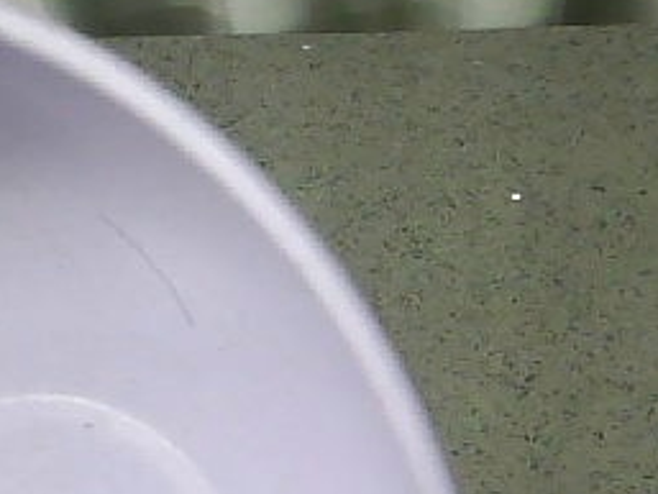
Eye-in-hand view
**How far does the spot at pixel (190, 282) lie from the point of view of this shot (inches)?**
6 inches.

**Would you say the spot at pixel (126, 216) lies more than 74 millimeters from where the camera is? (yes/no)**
Yes.

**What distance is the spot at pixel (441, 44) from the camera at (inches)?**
26 inches.

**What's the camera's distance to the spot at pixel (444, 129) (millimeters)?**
629 millimeters.

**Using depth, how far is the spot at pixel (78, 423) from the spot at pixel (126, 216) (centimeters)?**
4 centimeters.

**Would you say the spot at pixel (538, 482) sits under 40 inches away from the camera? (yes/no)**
Yes.

